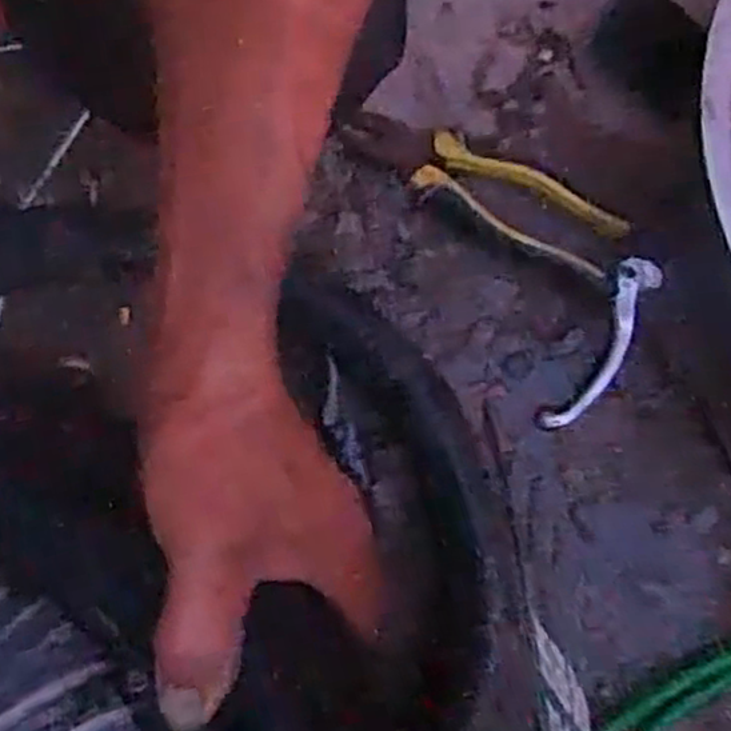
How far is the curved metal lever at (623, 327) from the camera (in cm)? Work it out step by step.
Opposite edges: (649, 260), (561, 429)
True span across the line of sight ~ 11.1 cm
Apparent span = sqrt((649 - 561)**2 + (429 - 260)**2) = 191 px
Focal length ~ 920 px
Distance = focal length * true span / apparent span = 920 * 11.1 / 191 = 53.5 cm
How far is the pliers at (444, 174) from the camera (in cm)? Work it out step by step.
Opposite edges: (338, 129), (611, 276)
True span across the line of sight ~ 18.5 cm
Apparent span = sqrt((611 - 338)**2 + (276 - 129)**2) = 310 px
Distance = focal length * true span / apparent span = 920 * 18.5 / 310 = 54.9 cm
